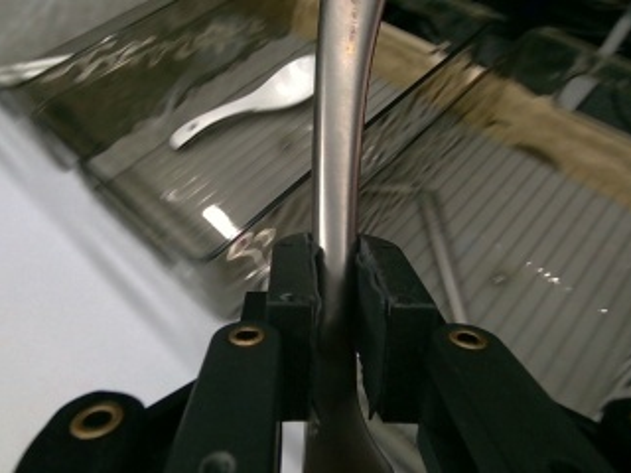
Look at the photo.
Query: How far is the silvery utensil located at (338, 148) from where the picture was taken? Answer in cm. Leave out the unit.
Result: 8.8
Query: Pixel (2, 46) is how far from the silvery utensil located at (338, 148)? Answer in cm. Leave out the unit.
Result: 42.1
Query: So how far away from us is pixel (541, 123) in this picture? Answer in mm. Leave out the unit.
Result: 321
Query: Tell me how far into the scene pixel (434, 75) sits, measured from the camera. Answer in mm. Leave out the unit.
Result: 263
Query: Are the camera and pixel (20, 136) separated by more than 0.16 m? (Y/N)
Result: Y
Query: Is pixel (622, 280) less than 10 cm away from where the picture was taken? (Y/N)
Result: N
